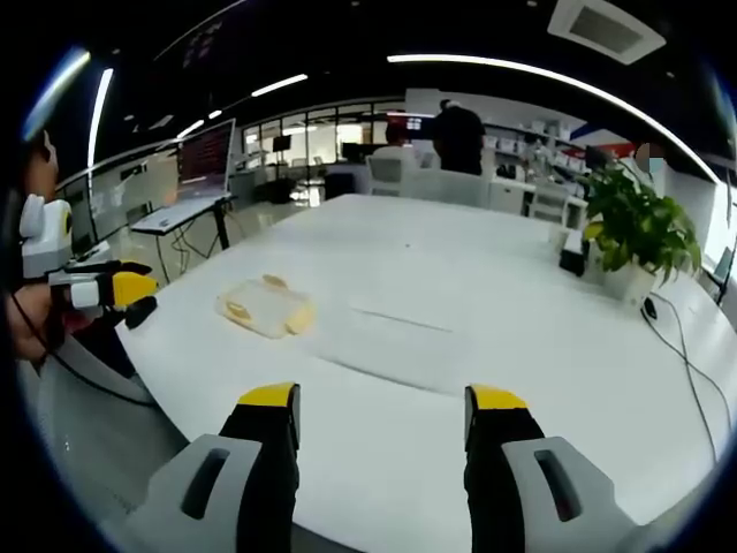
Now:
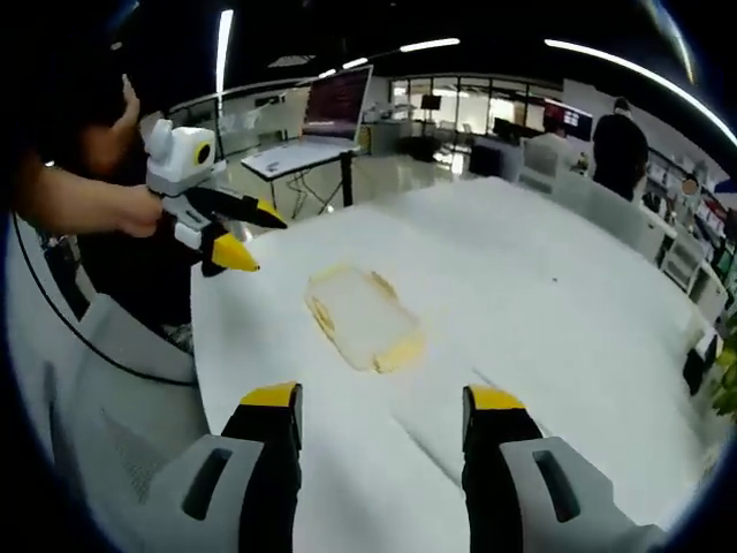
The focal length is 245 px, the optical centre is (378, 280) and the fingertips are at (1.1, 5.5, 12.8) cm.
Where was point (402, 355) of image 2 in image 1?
[305, 319]
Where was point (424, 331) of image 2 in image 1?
[315, 301]
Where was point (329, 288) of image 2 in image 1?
[239, 296]
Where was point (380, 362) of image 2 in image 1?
[291, 326]
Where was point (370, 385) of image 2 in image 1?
[290, 344]
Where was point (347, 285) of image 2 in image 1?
[251, 291]
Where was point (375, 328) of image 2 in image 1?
[280, 311]
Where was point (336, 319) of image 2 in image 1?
[248, 315]
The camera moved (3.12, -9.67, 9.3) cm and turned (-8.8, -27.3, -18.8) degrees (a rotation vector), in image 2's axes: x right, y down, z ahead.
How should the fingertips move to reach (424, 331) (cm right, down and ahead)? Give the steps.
Match in image 1: (315, 301)
Lens distortion: small
Without the rotation = (315, 301) rotated by (8.8, 27.3, 18.8) degrees = (435, 261)
Shift in y = 261 − 331 = -70 px
Pixels from centre = 261 − 280 = -19 px
Depth = (focal length × move down − pixels from centre × move ahead) ÷ shift = (245 × (-9.67) − (-19) × 9.3) ÷ (-70) = (-2369.15 − (-176.7)) ÷ (-70) = -2192.45 ÷ (-70) = 31.3 cm
Right of the camera ≈ 6.1 cm
Down from the camera ≈ 6.7 cm
From the fingertips = (right, down, depth) − fingertips = (6.1, 6.7, 31.3) − (1.1, 5.5, 12.8) = (5.0, 1.2, 18.5) cm
Would the fingertips close on that exact spot? no
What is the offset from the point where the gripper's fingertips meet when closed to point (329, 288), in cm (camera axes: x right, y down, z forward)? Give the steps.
Match in image 1: (239, 296)
Lens distortion: too large to triangulate
Depth by eye ≈ 37.5 cm
Right of the camera = (x − centre x) × depth ÷ focal length = (329 − 378) × 37.5 ÷ 245 = -7.5 cm
Down from the camera = (y − centre y) × depth ÷ focal length = (288 − 280) × 37.5 ÷ 245 = 1.2 cm
From the fingertips = (right, down, depth) − fingertips = (-7.5, 1.2, 37.5) − (1.1, 5.5, 12.8) = (-8.6, -4.3, 24.7) cm
Would the fingertips close on that exact spot? no
